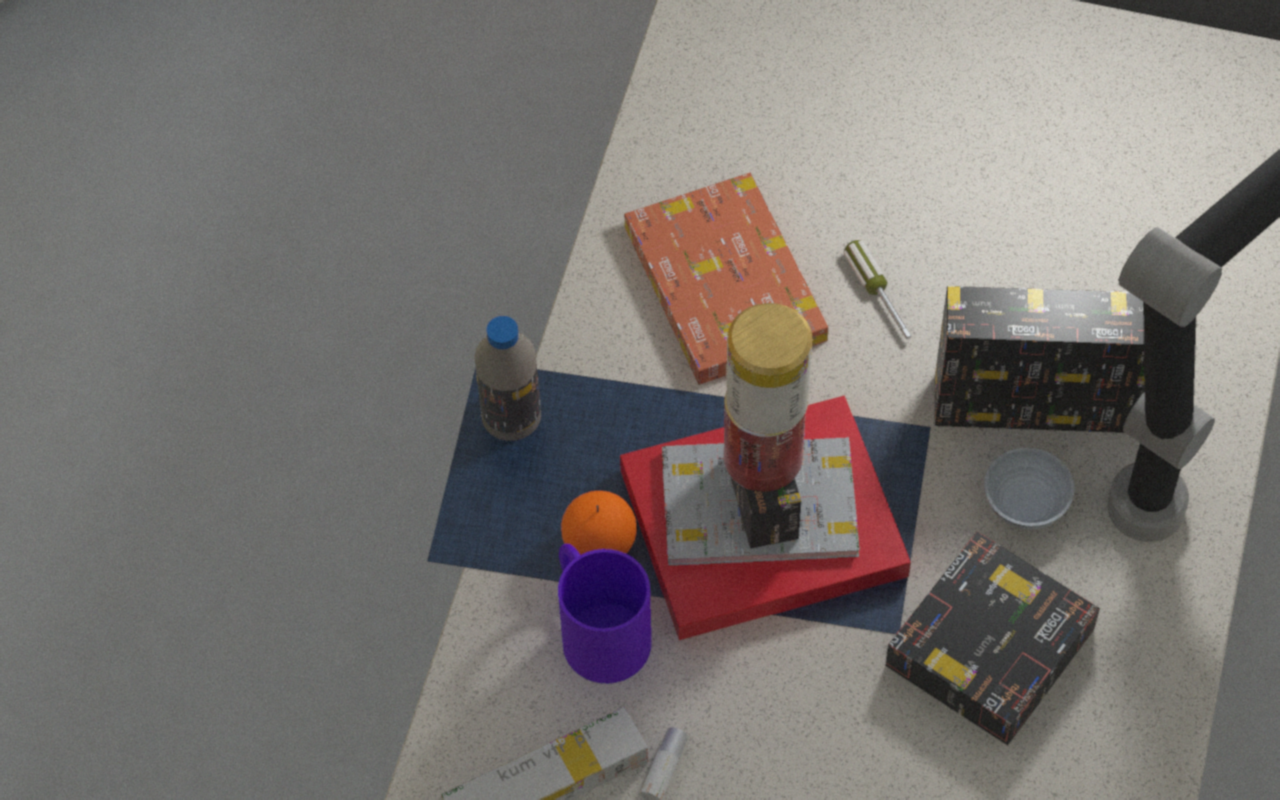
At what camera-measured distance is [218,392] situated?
366.5cm

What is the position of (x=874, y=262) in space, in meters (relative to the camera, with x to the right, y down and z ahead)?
(0.239, -0.140, 2.918)

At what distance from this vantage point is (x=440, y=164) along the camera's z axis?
12.614 ft

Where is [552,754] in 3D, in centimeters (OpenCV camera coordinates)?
(-8.0, 32.5, 262.9)

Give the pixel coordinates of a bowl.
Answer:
(1029, 488)

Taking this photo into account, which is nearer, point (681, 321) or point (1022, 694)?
point (1022, 694)

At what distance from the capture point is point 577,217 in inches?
149.46

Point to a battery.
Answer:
[664, 764]

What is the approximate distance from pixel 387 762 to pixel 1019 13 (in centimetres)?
114.2

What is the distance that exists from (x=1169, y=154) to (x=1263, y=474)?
704 mm

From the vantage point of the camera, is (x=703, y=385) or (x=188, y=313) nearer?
(x=703, y=385)

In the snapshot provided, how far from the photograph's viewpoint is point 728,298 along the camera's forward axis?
2892mm

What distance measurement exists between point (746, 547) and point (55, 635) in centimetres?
112.4

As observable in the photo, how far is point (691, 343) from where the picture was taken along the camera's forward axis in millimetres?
2865

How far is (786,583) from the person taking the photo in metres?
2.720

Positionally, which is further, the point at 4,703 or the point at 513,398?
the point at 4,703

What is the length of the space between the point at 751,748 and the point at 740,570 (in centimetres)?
17.3

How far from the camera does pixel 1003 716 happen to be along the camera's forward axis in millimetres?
2628

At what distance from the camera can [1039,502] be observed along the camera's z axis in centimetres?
279.1
